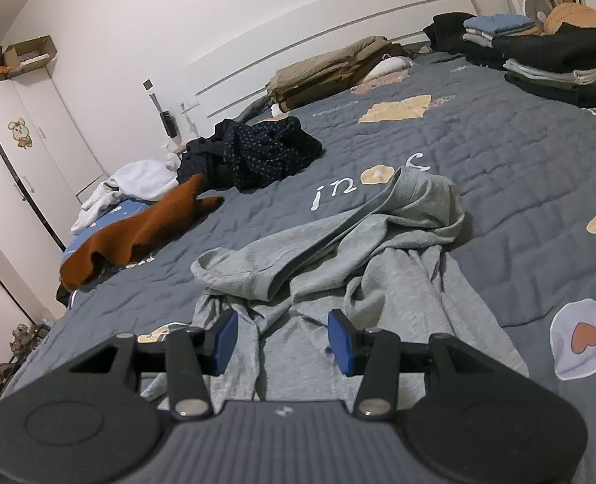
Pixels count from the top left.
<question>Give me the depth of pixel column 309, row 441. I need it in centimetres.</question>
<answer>4.4 cm</answer>
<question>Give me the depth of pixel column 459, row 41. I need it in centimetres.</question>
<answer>105.0 cm</answer>
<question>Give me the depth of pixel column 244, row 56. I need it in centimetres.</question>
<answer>152.6 cm</answer>
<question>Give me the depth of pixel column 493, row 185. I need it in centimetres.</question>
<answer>33.2 cm</answer>
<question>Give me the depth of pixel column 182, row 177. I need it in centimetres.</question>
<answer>84.5 cm</answer>
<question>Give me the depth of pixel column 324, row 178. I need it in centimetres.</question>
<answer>55.1 cm</answer>
